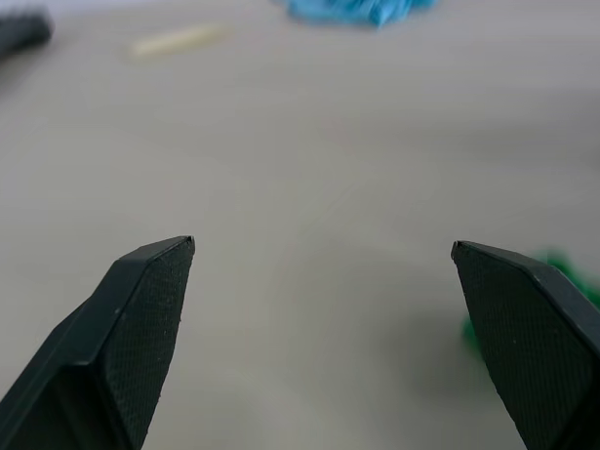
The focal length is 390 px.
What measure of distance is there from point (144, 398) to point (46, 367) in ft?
0.06

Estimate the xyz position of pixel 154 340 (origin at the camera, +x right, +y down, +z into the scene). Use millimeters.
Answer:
(-28, 22, 73)

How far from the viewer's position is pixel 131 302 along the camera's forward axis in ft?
0.21

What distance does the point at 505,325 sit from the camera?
77 millimetres

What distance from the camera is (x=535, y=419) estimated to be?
6.7 cm

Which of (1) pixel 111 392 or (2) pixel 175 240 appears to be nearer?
(1) pixel 111 392

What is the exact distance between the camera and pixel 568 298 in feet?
0.22

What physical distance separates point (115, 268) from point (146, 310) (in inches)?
0.43

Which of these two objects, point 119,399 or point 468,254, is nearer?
point 119,399

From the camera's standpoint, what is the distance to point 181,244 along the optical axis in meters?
0.09

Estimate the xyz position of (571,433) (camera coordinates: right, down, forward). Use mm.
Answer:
(43, 33, 60)

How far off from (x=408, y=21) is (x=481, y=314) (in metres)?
0.51

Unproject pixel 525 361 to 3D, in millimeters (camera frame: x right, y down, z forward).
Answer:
(41, 25, 70)

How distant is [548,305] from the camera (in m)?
0.07

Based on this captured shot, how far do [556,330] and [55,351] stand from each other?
3.16 inches

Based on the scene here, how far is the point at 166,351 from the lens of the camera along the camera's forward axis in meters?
0.08

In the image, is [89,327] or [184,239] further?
[184,239]

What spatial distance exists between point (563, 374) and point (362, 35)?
0.48m

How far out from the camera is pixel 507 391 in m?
0.07

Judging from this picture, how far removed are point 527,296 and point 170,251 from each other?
0.240 ft

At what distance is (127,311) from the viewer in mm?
63
